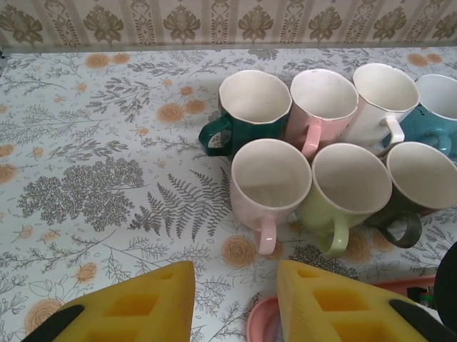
If the white mug at pixel column 388, row 92 were pushed sideways until it fit snugly against the teal handle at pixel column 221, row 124, which way would it travel in the photo, right or left? Answer: left
Is a leftward move in the image the correct choice for getting from the teal handle to the white mug at pixel column 388, row 92? Answer: no
Were the pink mug at pixel column 324, row 96 moved across to the gripper's other side, would it appear right of the gripper in the image? Answer: no
